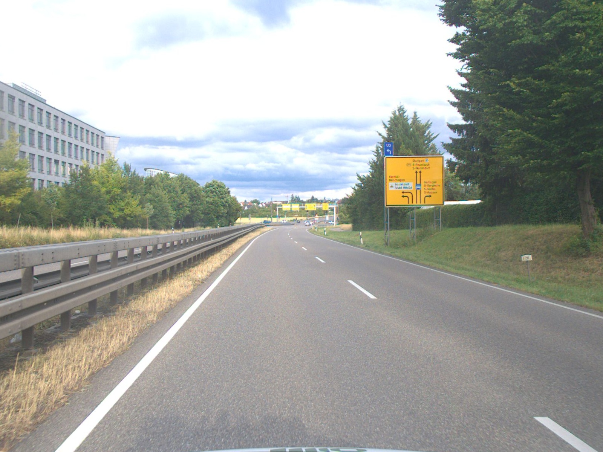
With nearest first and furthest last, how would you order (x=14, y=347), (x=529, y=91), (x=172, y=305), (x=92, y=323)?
(x=14, y=347) → (x=92, y=323) → (x=172, y=305) → (x=529, y=91)

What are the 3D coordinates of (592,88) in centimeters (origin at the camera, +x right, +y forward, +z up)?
(869, 1839, 391)

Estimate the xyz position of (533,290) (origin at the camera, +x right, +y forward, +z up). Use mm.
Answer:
(5552, 14750, -1472)

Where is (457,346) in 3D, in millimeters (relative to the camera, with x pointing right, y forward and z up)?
(1960, 7704, -1446)

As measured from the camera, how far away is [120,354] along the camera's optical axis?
6920 millimetres

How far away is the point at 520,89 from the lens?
19.5 meters

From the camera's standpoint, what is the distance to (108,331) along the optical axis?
7.87 m

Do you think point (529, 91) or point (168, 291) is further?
point (529, 91)

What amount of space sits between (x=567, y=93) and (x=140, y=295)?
1290cm

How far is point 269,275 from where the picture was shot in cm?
1785

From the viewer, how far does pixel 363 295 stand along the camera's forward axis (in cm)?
1327

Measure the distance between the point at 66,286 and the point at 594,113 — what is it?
16240 millimetres

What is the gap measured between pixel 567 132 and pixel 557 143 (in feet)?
1.40

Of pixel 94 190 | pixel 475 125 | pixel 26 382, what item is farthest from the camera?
pixel 94 190

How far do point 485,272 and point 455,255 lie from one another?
9.19 metres

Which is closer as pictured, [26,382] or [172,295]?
[26,382]

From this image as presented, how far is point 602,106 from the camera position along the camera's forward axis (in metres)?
18.2

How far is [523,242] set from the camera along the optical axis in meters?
26.0

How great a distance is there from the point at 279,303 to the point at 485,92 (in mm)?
13672

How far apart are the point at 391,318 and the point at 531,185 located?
31.5 m

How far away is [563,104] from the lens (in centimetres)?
1879

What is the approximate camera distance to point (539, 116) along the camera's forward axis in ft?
70.3

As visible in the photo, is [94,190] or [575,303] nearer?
[575,303]
